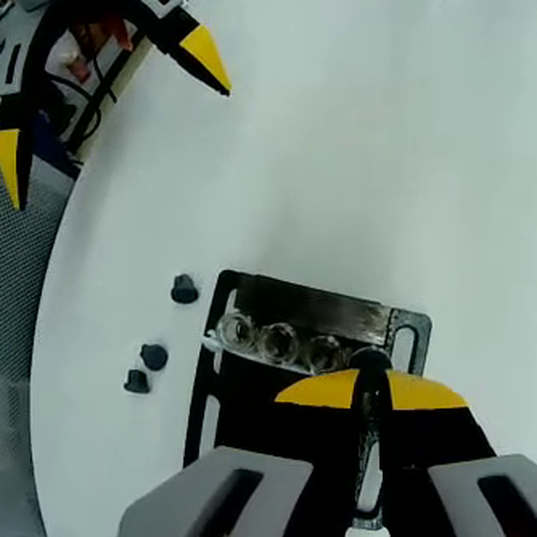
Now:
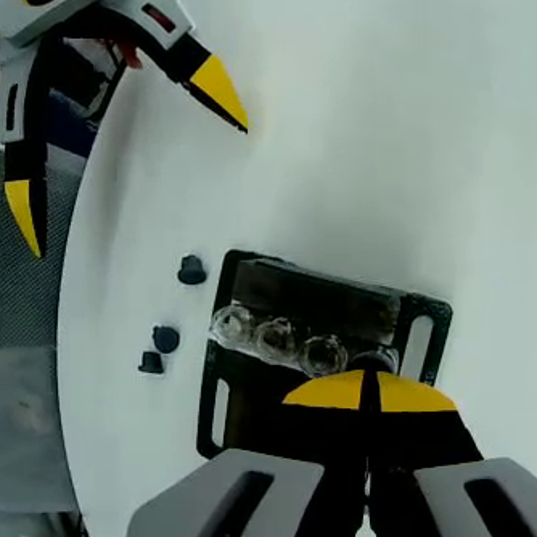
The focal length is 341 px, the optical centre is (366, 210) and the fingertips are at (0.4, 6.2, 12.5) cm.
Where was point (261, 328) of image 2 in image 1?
[263, 332]
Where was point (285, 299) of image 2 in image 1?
[283, 307]
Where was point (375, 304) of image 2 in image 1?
[368, 309]
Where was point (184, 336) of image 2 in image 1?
[172, 354]
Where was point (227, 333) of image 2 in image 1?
[228, 339]
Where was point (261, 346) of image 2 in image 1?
[262, 350]
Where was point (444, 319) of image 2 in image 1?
[425, 330]
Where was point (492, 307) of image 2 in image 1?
[466, 319]
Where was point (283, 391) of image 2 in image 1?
[276, 392]
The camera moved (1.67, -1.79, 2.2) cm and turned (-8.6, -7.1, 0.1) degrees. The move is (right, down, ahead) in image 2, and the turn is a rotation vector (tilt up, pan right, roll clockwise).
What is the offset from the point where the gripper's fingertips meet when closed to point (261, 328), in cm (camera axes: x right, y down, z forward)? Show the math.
Same point in image 1: (263, 332)
Lens distortion: large, but it has little effect on this depth
Without the rotation = (263, 332) rotated by (8.6, 7.1, -0.1) degrees = (311, 274)
Shift in y = 274 - 328 = -54 px
Pixels from centre = 274 - 210 = 64 px
Depth = (focal length * move down - pixels from centre * move ahead) / shift = (341 * (-1.79) - 64 * 2.2) / (-54) = (-610.39 - 140.8) / (-54) = -751.19 / (-54) = 13.9 cm
Right of the camera ≈ -4.6 cm
Down from the camera ≈ 5.2 cm
From the fingertips = (right, down, depth) - fingertips = (-4.6, 5.2, 13.9) - (0.4, 6.2, 12.5) = (-5.0, -1.0, 1.4) cm
If I closed now, would that point be between the fingertips? no
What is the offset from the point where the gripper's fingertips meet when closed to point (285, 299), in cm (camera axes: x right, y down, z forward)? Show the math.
Same point in image 1: (283, 307)
Lens distortion: small
Without the rotation = (283, 307) rotated by (8.6, 7.1, -0.1) degrees = (329, 252)
Shift in y = 252 - 299 = -47 px
Pixels from centre = 252 - 210 = 42 px
Depth = (focal length * move down - pixels from centre * move ahead) / shift = (341 * (-1.79) - 42 * 2.2) / (-47) = (-610.39 - 92.4) / (-47) = -702.79 / (-47) = 15.0 cm
Right of the camera ≈ -3.7 cm
Down from the camera ≈ 4.1 cm
From the fingertips = (right, down, depth) - fingertips = (-3.7, 4.1, 15.0) - (0.4, 6.2, 12.5) = (-4.1, -2.1, 2.5) cm
If I closed now, would that point be between the fingertips? no
